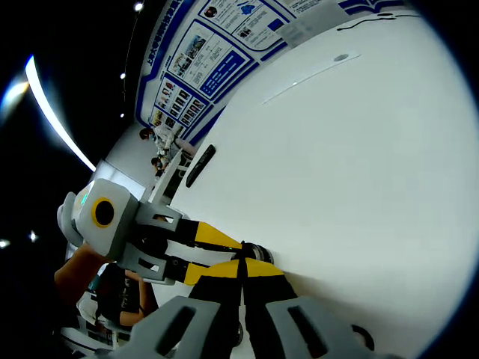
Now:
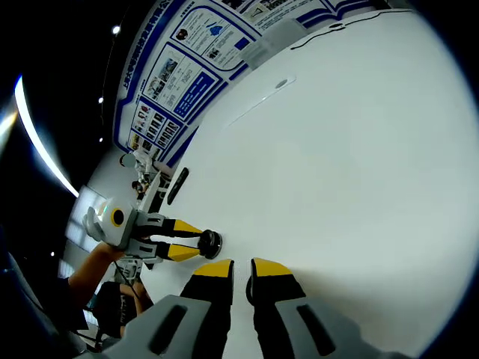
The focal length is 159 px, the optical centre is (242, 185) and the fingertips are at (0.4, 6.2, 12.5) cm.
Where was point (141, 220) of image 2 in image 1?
[144, 216]
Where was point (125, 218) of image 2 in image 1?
[116, 213]
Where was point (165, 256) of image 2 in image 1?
[178, 279]
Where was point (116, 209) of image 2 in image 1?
[101, 200]
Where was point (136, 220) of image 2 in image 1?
[136, 216]
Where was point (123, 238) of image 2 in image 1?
[113, 245]
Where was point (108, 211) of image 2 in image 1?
[88, 204]
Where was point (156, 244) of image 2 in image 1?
[164, 260]
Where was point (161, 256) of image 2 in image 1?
[172, 278]
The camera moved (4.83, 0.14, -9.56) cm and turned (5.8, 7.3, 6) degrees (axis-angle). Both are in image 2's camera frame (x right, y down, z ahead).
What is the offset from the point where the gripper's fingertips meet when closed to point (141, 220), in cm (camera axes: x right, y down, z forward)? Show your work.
Match in image 1: (144, 216)
Lens distortion: noticeable, but triangulation still works here
Without the rotation = (144, 216) rotated by (-5.8, -7.3, -6) degrees = (115, 250)
Parallax in y = 250 − 220 = 30 px
Pixels from centre = 250 − 185 = 65 px
Depth = (focal length × move down − pixels from centre × move ahead) ÷ parallax = (159 × 0.14 − 65 × (-9.56)) ÷ 30 = (22.26 − (-621.4)) ÷ 30 = 643.66 ÷ 30 = 21.5 cm
Right of the camera ≈ -16.3 cm
Down from the camera ≈ 5.6 cm
Offset = (right, down, depth) − fingertips = (-16.3, 5.6, 21.5) − (0.4, 6.2, 12.5) = (-16.7, -0.6, 9.0) cm
Between the fingers? no
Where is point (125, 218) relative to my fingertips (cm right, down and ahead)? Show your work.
Match in image 1: (116, 213)
Lens distortion: too large to triangulate
Depth by eye ≈ 18.4 cm
Right of the camera ≈ -17.3 cm
Down from the camera ≈ 4.8 cm
Offset = (right, down, depth) − fingertips = (-17.3, 4.8, 18.4) − (0.4, 6.2, 12.5) = (-17.7, -1.4, 5.9) cm
Between the fingers? no
